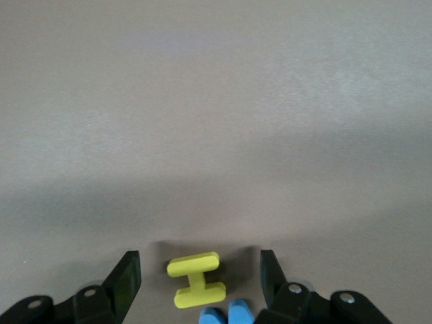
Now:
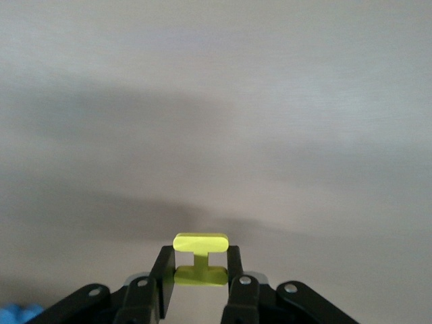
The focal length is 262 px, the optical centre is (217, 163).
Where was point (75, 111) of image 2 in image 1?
[213, 36]
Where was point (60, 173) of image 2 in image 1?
[216, 114]
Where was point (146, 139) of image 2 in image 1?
[301, 34]
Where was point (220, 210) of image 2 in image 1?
[416, 85]
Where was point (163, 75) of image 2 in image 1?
out of view
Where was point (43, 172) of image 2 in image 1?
[197, 121]
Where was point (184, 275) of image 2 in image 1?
moved
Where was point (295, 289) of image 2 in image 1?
on the gripper
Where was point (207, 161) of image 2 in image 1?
[379, 32]
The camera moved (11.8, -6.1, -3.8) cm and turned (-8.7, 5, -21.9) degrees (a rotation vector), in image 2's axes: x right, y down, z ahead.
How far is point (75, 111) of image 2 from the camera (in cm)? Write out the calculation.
Same point in image 1: (213, 36)
Lens distortion: small
Without the rotation = (213, 36) rotated by (8.7, -5, 21.9) degrees = (249, -12)
Parallax in x = 249 - 75 = 174 px
Pixels from centre = 249 - 217 = 32 px
Depth = (focal length * move right - pixels from centre * move ahead) / parallax = (262 * 11.8 - 32 * (-3.8)) / 174 = (3091.6 - (-121.6)) / 174 = 3213.2 / 174 = 18.5 cm
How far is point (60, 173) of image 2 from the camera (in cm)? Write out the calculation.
Same point in image 1: (216, 114)
Lens distortion: small
Without the rotation = (216, 114) rotated by (8.7, -5, 21.9) degrees = (220, 71)
Parallax in x = 220 - 60 = 160 px
Pixels from centre = 220 - 217 = 3 px
Depth = (focal length * move right - pixels from centre * move ahead) / parallax = (262 * 11.8 - 3 * (-3.8)) / 160 = (3091.6 - (-11.4)) / 160 = 3103 / 160 = 19.4 cm
